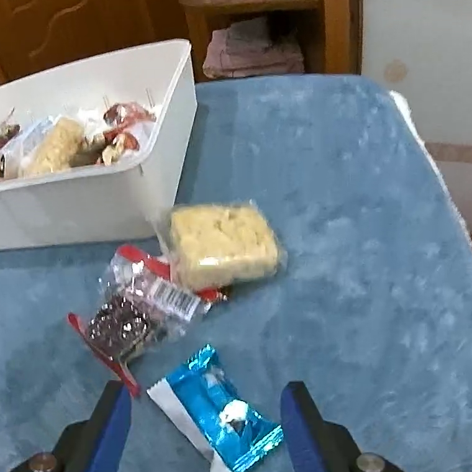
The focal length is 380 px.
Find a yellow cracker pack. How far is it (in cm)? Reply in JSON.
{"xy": [226, 243], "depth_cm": 24.5}
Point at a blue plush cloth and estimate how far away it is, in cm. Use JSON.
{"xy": [328, 236], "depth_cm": 27.7}
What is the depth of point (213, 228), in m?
0.252
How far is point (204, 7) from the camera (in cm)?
62.0
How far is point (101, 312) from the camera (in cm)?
25.2
